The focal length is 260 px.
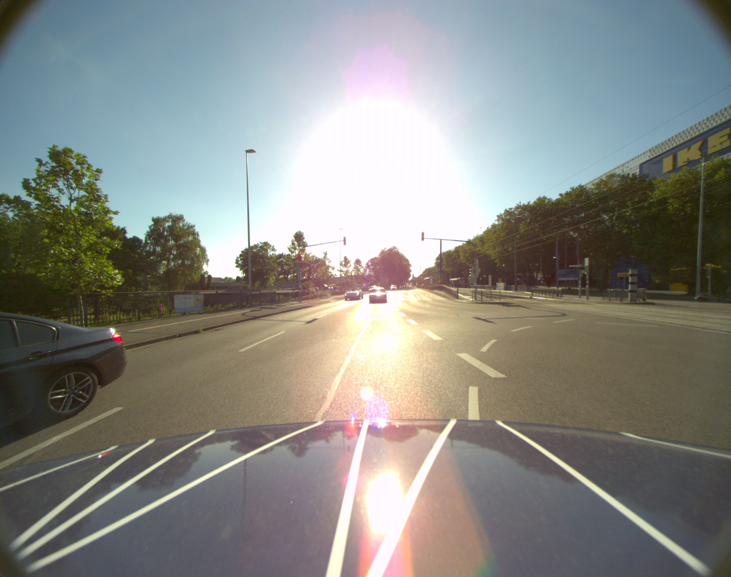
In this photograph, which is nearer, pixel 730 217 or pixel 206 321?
pixel 206 321

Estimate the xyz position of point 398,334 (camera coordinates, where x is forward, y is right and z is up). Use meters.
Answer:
(8.91, 1.08, -1.50)

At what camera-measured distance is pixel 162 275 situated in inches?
1652

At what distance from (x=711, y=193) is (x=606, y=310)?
3409cm

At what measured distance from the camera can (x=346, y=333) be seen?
364 inches

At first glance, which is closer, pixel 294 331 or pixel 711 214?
pixel 294 331

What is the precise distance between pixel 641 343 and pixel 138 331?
16.3 m

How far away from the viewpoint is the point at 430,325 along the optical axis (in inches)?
422

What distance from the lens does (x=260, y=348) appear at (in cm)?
730

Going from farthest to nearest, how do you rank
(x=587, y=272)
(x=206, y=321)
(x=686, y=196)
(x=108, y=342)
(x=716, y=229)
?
1. (x=686, y=196)
2. (x=716, y=229)
3. (x=587, y=272)
4. (x=206, y=321)
5. (x=108, y=342)

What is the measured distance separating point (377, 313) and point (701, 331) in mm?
12704

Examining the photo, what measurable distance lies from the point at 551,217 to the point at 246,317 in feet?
191

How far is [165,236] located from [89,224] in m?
39.9

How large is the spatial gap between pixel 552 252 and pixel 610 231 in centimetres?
1838

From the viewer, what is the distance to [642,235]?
36.4m

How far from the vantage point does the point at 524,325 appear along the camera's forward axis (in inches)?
400

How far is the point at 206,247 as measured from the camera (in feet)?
162

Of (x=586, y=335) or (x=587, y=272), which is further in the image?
(x=587, y=272)

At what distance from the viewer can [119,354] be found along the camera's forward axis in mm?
3951

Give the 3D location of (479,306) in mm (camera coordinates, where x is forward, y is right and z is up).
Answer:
(19206, 8394, -1099)

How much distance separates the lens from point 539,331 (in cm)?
886

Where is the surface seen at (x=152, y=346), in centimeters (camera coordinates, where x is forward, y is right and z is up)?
(776, -646, -166)

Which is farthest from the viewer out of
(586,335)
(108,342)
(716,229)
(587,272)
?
(716,229)
